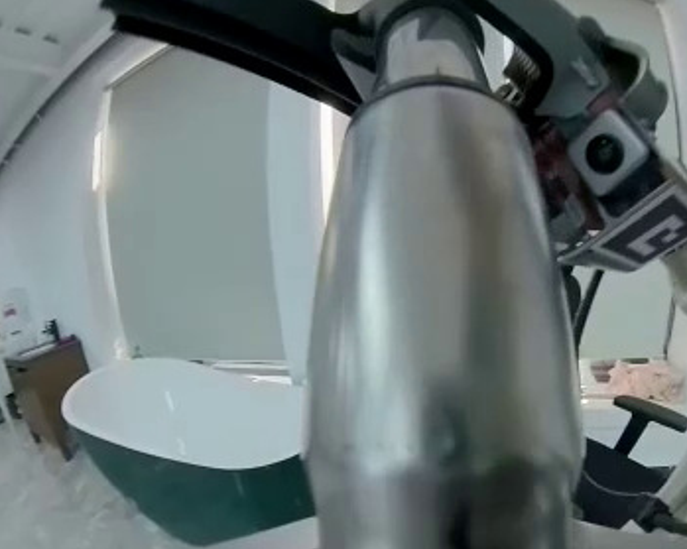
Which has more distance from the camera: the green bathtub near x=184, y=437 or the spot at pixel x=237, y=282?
the spot at pixel x=237, y=282
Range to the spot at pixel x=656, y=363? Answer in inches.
approximately 34.8 inches
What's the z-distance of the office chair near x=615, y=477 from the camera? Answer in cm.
approximately 45.4 centimeters
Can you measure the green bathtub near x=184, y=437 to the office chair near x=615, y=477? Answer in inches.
approximately 55.7 inches
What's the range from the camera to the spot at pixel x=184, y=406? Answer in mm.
approximately 1255 millimeters
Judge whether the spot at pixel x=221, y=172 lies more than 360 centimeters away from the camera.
no
